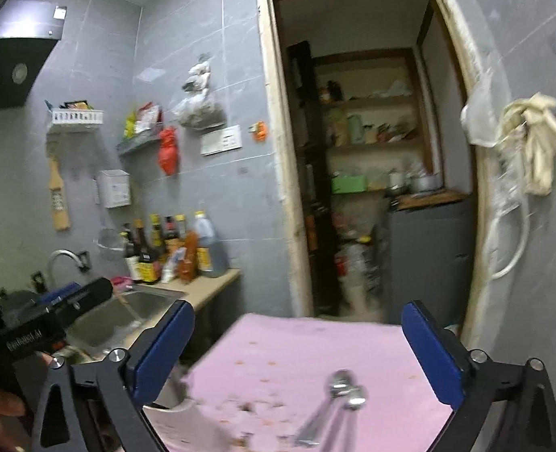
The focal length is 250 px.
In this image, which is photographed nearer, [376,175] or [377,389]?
[377,389]

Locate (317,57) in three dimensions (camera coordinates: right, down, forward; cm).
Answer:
(30.7, -141.7, 171.4)

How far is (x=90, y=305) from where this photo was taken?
0.449 ft

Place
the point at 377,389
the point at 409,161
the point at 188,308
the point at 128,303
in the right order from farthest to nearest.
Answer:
the point at 409,161, the point at 128,303, the point at 377,389, the point at 188,308

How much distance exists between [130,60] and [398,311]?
194.7cm

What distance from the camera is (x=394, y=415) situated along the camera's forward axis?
0.834 feet

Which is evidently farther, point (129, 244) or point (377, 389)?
point (129, 244)

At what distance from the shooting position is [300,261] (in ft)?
2.909

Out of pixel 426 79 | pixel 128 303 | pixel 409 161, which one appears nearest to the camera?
pixel 128 303

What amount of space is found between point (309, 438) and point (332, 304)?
4.928ft

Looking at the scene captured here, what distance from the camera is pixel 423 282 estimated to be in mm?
1051

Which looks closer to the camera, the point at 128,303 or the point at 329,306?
the point at 128,303

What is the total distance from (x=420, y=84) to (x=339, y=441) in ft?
6.967

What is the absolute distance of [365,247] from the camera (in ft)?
5.761

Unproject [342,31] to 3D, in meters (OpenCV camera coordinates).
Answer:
(0.499, -1.639, 1.557)

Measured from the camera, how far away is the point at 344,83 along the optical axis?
1.813 m

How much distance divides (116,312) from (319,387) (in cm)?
81.9

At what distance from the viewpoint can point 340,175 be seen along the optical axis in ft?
6.278

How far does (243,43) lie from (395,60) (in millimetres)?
1513

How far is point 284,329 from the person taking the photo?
1.699 feet

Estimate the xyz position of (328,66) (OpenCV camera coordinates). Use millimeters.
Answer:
(411, -1382, 1788)

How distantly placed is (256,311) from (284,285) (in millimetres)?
185

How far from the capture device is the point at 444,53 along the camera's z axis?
0.908 metres
